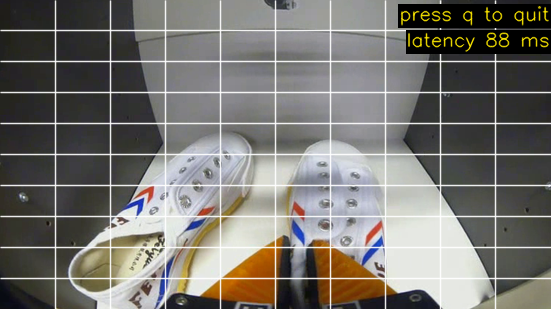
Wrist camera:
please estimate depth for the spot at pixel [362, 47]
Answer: About 8.6 in.
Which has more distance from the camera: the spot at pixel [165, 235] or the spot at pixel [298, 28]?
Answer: The spot at pixel [298, 28].
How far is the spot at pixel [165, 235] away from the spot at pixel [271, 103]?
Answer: About 7.6 in.
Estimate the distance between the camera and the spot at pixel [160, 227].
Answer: About 5.8 in.
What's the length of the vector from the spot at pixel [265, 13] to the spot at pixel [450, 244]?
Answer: About 12.3 in.
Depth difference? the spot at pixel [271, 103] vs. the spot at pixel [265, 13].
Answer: About 2.8 in.
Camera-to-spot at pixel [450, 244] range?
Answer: About 6.7 in.
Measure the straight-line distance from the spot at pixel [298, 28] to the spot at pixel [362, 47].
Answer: About 2.8 in.
